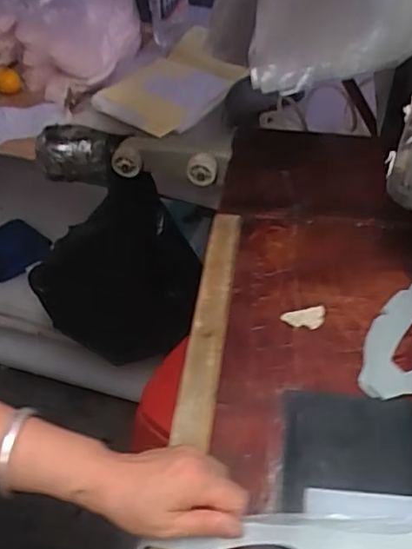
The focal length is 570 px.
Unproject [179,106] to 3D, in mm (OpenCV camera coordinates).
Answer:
(-48, -314, 1119)

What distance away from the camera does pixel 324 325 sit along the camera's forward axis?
0.597 metres

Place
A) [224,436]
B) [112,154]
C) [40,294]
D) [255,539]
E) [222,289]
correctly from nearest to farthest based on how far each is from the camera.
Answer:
[255,539], [224,436], [222,289], [112,154], [40,294]

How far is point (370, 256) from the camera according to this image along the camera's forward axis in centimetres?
66.1

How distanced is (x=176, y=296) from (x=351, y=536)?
28.56 inches

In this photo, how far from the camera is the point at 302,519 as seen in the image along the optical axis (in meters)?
0.411

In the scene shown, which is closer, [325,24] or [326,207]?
[325,24]

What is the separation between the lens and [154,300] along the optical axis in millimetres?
1107

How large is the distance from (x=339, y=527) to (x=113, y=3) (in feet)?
3.720

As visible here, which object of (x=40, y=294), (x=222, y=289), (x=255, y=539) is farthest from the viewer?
(x=40, y=294)

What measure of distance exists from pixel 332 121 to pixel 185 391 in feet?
2.480

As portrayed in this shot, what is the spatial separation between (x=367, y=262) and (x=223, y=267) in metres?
0.170

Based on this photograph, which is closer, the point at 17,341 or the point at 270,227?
the point at 270,227

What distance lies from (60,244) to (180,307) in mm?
249

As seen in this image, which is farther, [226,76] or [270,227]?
[226,76]

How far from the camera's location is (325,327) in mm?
595

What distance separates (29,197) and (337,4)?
1.116 metres

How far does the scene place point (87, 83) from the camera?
1.182 metres

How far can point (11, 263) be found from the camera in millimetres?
1422

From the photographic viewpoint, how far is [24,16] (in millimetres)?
1145

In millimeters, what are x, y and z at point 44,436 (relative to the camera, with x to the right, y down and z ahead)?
(-122, 123, 432)

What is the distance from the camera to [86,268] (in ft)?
3.533

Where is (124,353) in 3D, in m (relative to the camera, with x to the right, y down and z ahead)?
(-0.169, 0.168, 1.197)
